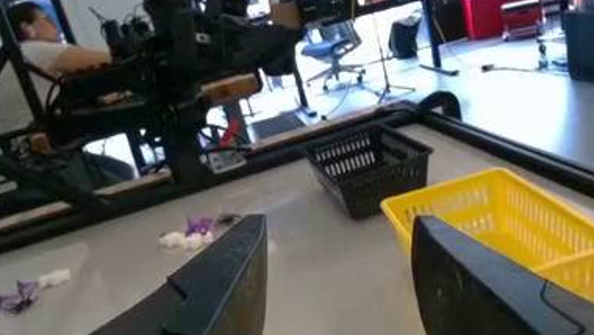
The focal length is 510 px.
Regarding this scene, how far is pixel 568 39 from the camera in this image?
3369mm

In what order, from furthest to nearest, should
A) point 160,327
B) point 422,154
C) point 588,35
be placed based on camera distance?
1. point 588,35
2. point 422,154
3. point 160,327

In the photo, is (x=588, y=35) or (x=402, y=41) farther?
(x=402, y=41)

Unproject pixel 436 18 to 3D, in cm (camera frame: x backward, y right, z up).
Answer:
(-385.9, 106.0, 113.1)

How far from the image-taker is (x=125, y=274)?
1.837 feet

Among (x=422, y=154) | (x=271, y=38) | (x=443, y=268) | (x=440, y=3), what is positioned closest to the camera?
(x=443, y=268)

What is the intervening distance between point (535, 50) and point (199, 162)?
3957mm

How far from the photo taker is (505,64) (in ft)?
13.200

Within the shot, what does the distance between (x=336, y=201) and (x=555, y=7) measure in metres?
4.015

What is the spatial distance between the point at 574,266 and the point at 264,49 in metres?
0.403

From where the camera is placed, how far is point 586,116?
9.249 ft

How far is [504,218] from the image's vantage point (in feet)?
1.418

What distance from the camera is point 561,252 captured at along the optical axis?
1.182ft

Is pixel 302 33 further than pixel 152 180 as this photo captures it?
No

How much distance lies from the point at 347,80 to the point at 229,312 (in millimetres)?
3685

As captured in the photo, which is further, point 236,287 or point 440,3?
point 440,3

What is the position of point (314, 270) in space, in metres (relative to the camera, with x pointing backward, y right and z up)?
(-0.470, 0.016, -0.093)

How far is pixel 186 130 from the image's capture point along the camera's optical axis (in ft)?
2.351

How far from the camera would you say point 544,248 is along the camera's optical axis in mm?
382

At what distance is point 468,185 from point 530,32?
4000 millimetres

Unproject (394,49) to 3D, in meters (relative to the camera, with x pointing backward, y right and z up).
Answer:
(-3.880, 0.742, 0.896)

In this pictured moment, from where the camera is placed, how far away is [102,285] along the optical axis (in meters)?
0.550

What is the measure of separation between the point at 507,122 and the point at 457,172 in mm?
2671
